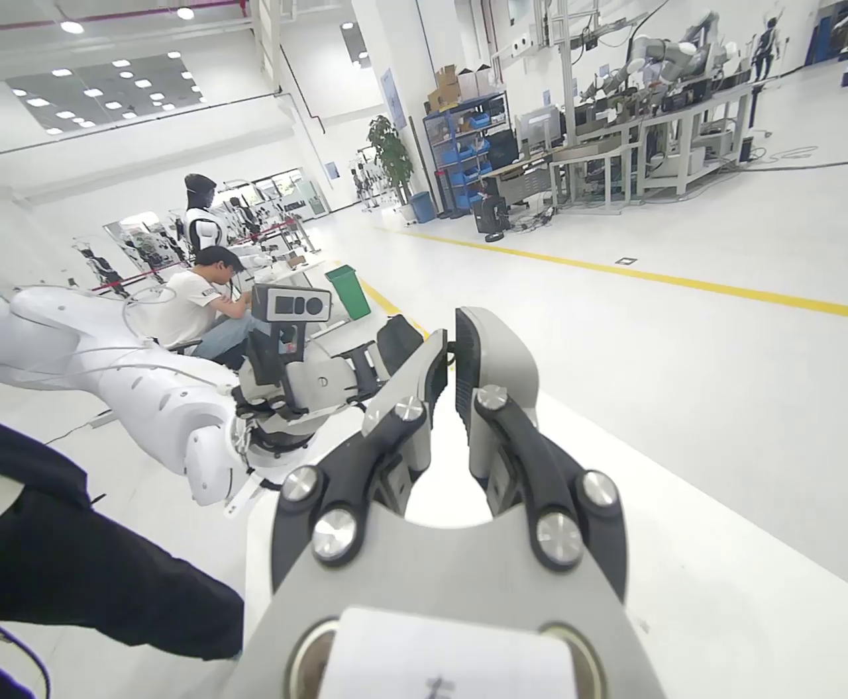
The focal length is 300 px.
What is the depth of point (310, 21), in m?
5.692
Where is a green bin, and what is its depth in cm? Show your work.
Location: (342, 277)
Endpoints: (336, 268), (365, 315)
Apparent size = √((365 − 336)² + (315 − 268)²) = 55 px
True size ≈ 51.5 cm
Distance = focal length × true size / apparent size = 300 × 51.5 / 55 = 280.9 cm
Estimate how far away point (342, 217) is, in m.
7.114
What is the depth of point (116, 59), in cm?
488.5
